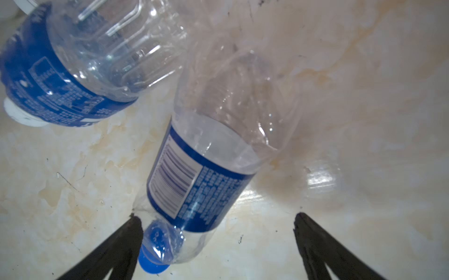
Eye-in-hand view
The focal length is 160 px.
left/right shift for the blue-capped bottle at column 201, row 179	Left 7 millimetres.
vertical error from the tool axis to the blue-capped bottle at column 201, row 179, wrist view	Up 36 millimetres.
